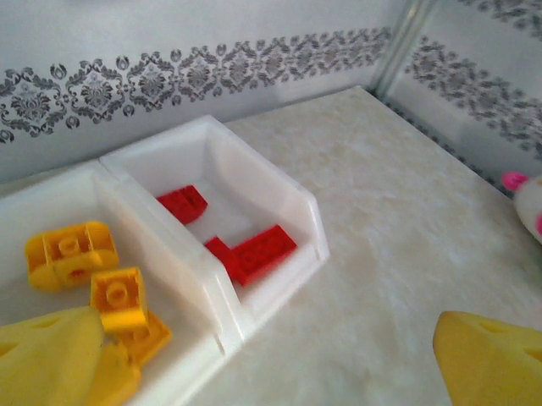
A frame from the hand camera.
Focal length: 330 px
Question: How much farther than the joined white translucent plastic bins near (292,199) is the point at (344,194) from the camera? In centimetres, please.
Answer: Approx. 11.7 cm

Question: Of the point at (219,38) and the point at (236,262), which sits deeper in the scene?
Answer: The point at (219,38)

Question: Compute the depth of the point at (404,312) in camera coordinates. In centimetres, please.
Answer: Approx. 32.9 cm

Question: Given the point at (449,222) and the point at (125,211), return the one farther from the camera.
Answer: The point at (449,222)

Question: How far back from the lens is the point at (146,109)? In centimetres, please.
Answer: Approx. 38.8 cm

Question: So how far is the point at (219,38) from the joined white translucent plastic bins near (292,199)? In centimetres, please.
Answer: Approx. 21.8 cm

